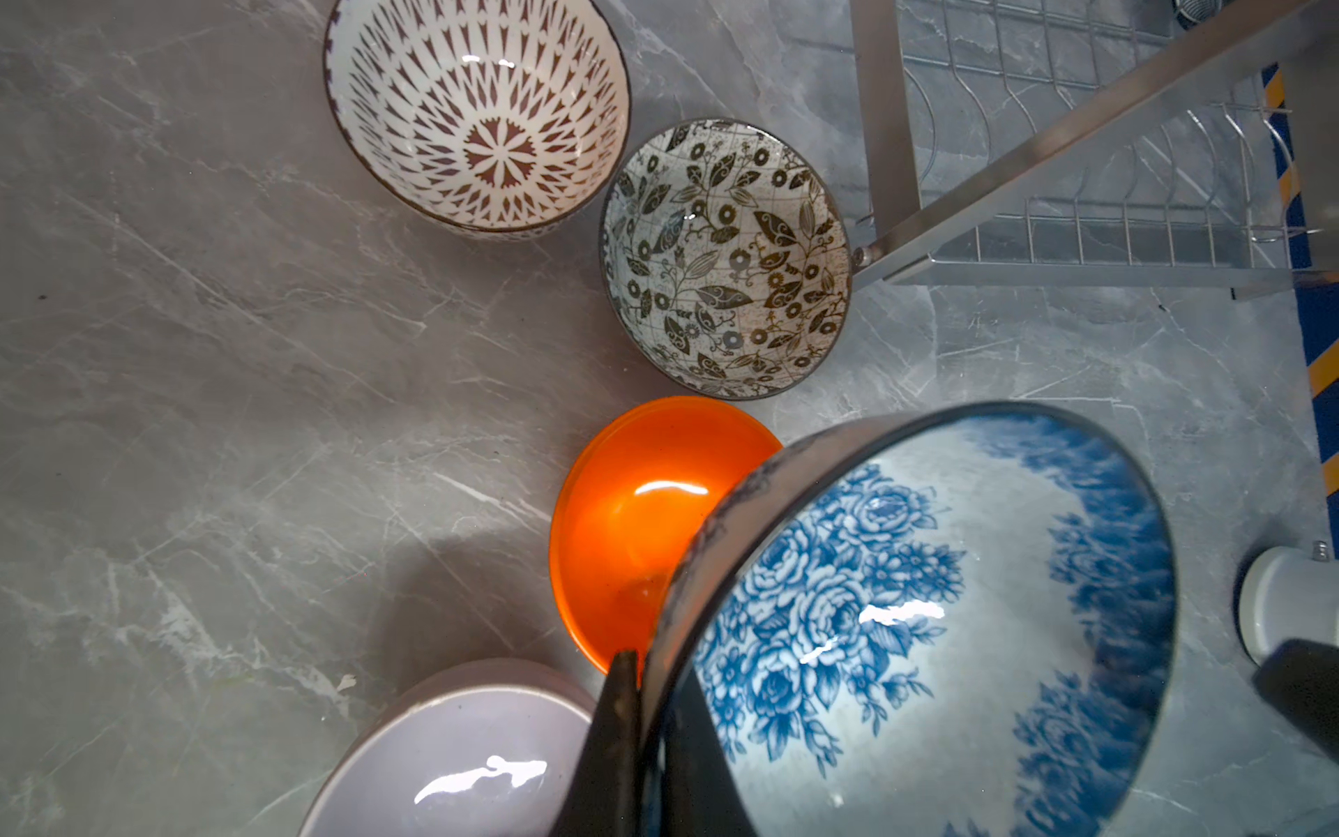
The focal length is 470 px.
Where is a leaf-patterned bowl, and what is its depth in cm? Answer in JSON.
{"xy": [724, 261], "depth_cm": 25.1}
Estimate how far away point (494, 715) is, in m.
0.218
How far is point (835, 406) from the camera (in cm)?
27.4
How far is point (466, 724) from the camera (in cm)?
21.5
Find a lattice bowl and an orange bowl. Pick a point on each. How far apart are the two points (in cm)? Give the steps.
Lattice bowl: at (478, 116), depth ≈ 22.3 cm
Orange bowl: at (638, 522), depth ≈ 22.3 cm
Difference across the image ≈ 19.6 cm
Depth difference = 22.3 - 22.3 = 0.0 cm
Total distance = √(difference across the image² + depth difference²) = √(19.6² + 0.0²) = 19.6 cm
